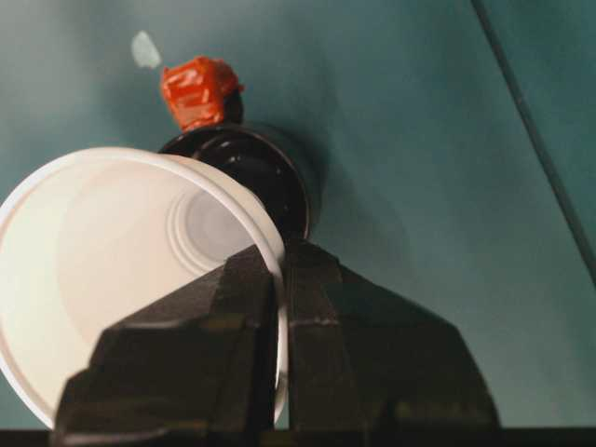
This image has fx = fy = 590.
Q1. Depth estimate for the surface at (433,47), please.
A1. Depth: 27.2 cm.

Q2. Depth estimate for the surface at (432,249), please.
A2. Depth: 29.5 cm.

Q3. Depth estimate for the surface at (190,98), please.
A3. Depth: 22.6 cm.

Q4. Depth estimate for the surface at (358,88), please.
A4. Depth: 28.0 cm.

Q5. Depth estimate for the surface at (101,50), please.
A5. Depth: 28.9 cm.

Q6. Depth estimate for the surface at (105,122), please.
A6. Depth: 29.7 cm.

